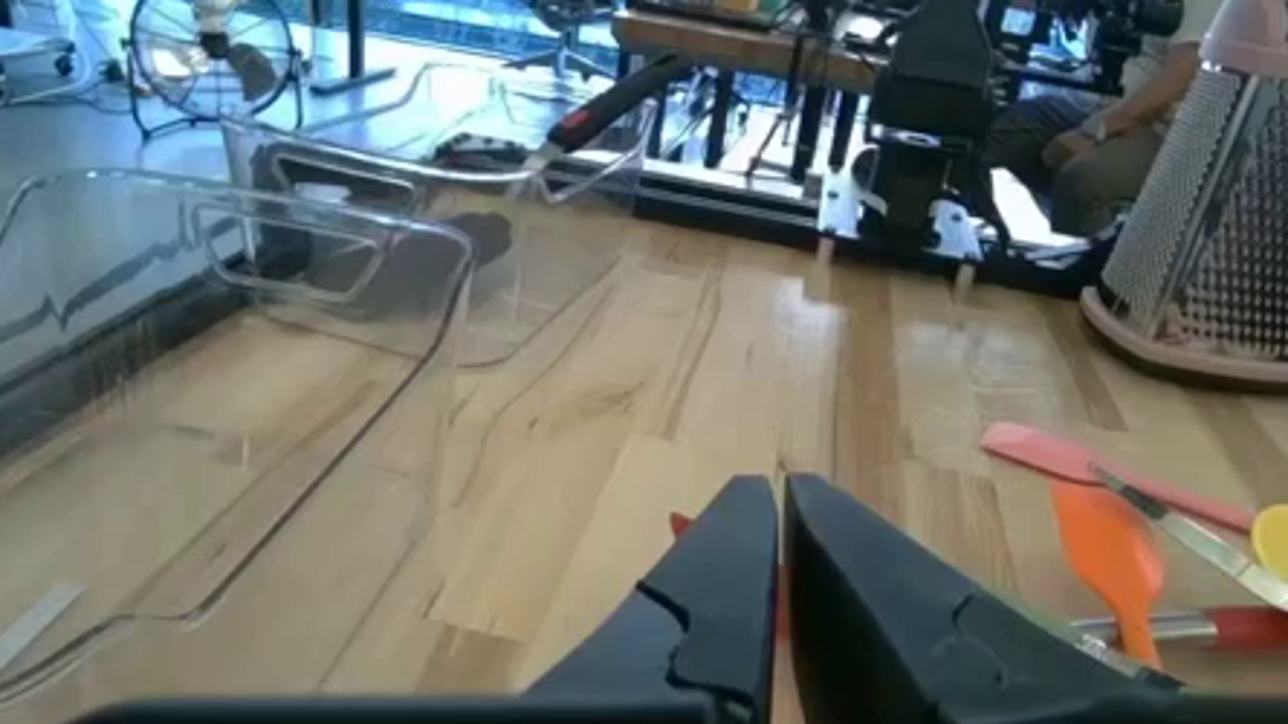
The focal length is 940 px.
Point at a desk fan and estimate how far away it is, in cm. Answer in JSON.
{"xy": [215, 56], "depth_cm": 374.9}
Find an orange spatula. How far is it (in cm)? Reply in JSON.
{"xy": [1109, 548], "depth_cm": 36.1}
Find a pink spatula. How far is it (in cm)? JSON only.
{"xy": [1020, 444], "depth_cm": 49.2}
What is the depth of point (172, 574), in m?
0.320
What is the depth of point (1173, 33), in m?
1.785
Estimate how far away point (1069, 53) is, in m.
2.244
